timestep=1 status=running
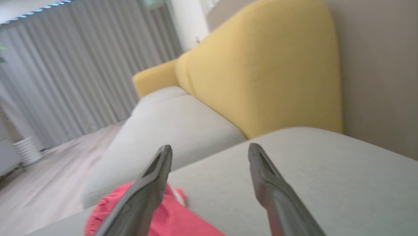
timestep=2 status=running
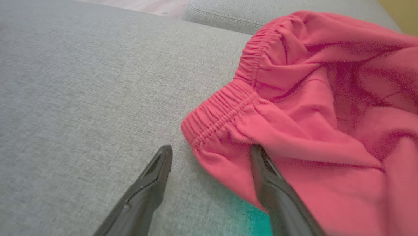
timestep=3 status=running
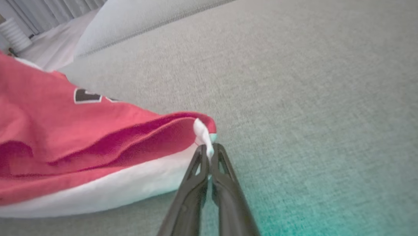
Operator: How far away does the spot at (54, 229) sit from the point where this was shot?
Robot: 11.1 cm.
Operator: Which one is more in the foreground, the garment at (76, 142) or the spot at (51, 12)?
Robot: The garment at (76, 142).
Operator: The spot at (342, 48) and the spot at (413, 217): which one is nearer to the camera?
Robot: The spot at (413, 217).
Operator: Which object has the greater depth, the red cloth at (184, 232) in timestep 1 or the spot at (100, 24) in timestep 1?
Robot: The spot at (100, 24) in timestep 1.
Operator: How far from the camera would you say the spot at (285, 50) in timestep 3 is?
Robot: 18.0 cm.
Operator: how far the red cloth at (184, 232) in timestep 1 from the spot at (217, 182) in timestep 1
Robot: 15.7 cm.
